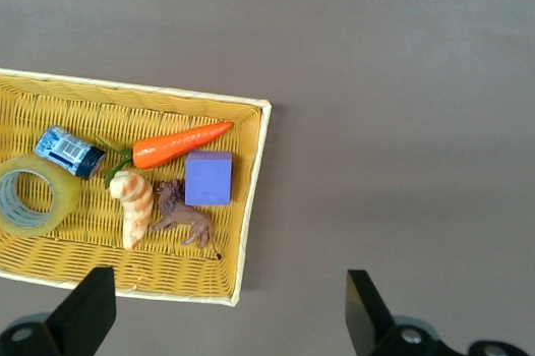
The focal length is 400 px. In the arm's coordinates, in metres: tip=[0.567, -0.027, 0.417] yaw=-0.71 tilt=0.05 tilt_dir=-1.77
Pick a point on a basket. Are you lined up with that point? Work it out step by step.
Basket: pixel (116, 99)
Going straight down, the gripper lands at: (244, 133)
Error right in the image ≈ -0.171 m
Error up in the image ≈ 0.051 m
Image right, in the arm's axes = (cos(yaw), sin(yaw)) = (cos(-0.71), sin(-0.71)) = (0.758, -0.652)
Image up, in the arm's axes = (-sin(yaw), cos(yaw)) = (0.652, 0.758)
Move = error right · image right + error up · image up = -0.171 · (0.758, -0.652) + 0.051 · (0.652, 0.758) = (-0.096, 0.150) m
Goal = tip + move = (0.567, -0.027) + (-0.096, 0.150) = (0.471, 0.123) m
Length of the move = √((-0.096)² + 0.150²) = 0.178 m
Lined up (within 0.02 m)? 0.178 ≥ 0.02, so no
